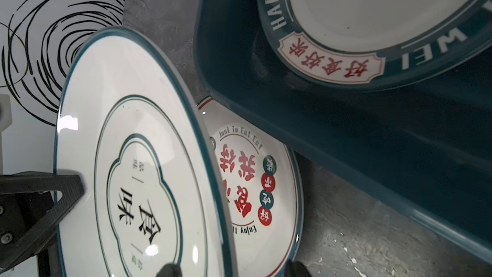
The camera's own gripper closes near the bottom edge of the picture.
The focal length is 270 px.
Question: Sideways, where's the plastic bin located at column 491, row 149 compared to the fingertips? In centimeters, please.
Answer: right 15.0 cm

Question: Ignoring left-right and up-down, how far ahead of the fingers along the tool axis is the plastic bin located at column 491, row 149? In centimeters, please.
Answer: 6.7 cm

